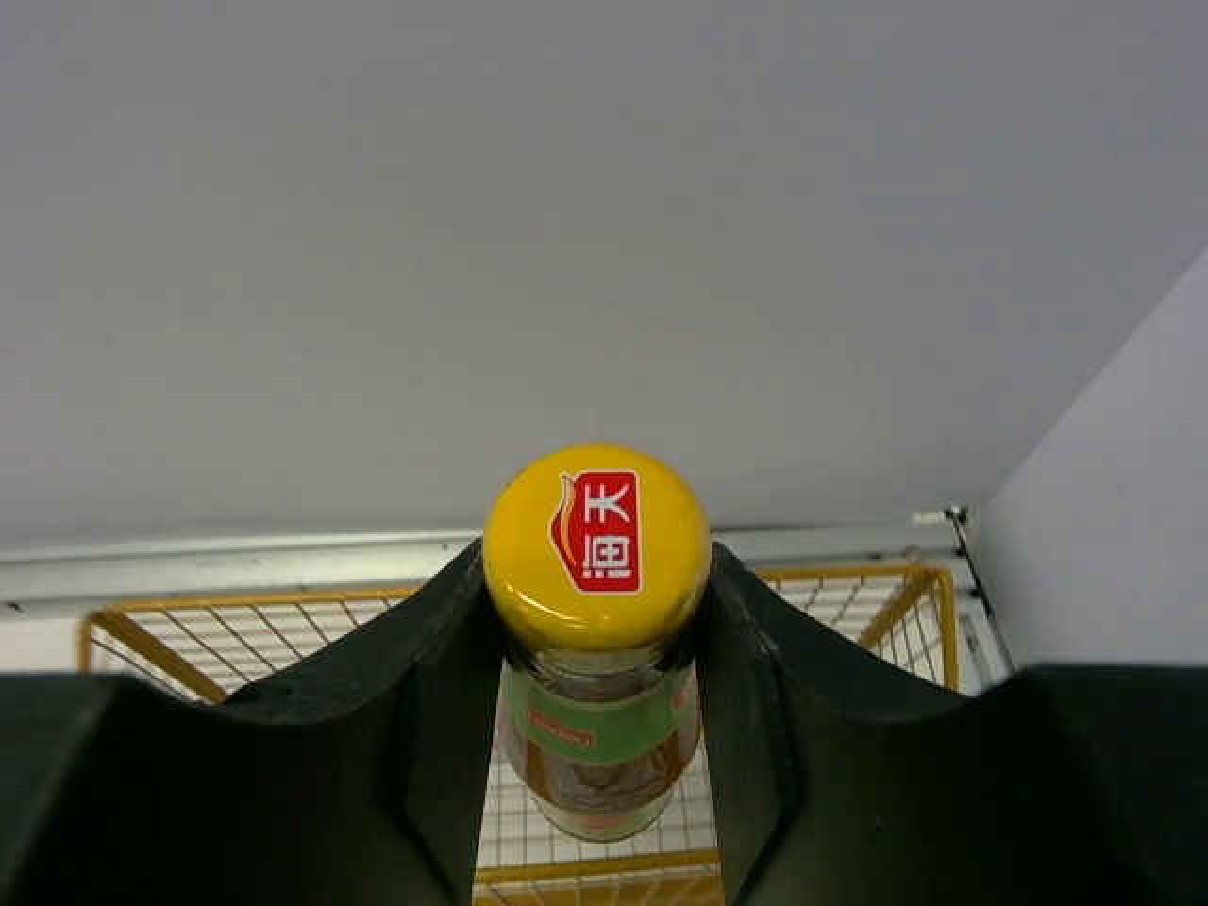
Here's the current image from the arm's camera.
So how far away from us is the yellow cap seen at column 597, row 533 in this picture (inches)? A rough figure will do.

4 in

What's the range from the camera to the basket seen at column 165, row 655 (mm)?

242 mm

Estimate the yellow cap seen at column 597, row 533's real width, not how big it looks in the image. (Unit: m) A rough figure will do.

0.03 m

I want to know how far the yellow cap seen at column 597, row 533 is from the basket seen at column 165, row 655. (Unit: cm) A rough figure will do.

20 cm

